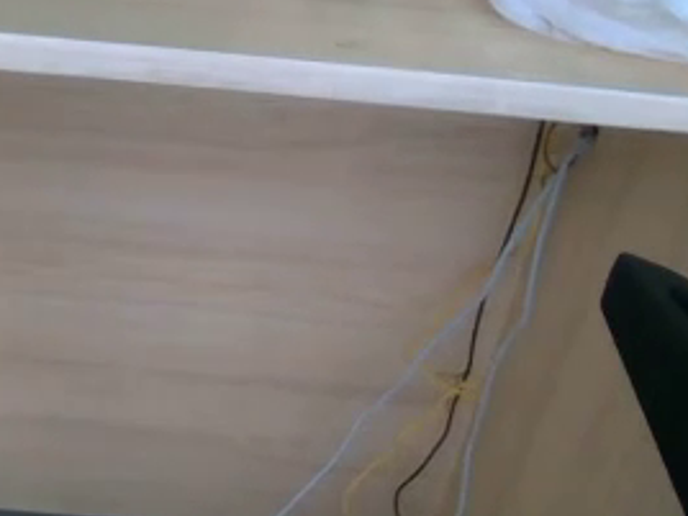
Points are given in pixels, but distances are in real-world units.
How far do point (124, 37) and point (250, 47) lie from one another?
62 millimetres

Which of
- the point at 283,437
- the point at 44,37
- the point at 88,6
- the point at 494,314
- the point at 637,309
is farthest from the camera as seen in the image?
the point at 283,437

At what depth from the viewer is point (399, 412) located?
1150 millimetres

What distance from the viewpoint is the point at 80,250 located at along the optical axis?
3.192 feet

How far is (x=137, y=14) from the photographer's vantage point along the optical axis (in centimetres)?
43.9

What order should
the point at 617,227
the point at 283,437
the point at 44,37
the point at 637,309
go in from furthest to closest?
1. the point at 283,437
2. the point at 617,227
3. the point at 44,37
4. the point at 637,309

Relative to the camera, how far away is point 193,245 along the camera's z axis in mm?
980

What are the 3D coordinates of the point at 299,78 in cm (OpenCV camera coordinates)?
(-2.4, -8.6, 41.3)

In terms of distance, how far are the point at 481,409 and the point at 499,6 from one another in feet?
2.370

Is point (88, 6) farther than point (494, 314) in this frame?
No

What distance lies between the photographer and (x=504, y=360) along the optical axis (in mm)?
1071

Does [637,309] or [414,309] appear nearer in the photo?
[637,309]

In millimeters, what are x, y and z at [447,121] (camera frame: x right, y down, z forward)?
(104, -141, 922)

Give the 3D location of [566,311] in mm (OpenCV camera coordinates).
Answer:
(229, 60, 924)

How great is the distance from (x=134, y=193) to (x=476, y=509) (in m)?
0.601

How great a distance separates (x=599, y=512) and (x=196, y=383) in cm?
53.0

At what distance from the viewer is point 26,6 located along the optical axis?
0.426m

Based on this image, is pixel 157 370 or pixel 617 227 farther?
pixel 157 370

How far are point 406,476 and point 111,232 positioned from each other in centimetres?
56.3

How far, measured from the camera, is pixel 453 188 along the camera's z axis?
37.99 inches

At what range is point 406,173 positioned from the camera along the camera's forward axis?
95.0cm

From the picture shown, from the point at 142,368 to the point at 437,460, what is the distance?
440 millimetres

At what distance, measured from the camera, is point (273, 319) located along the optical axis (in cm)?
105.0
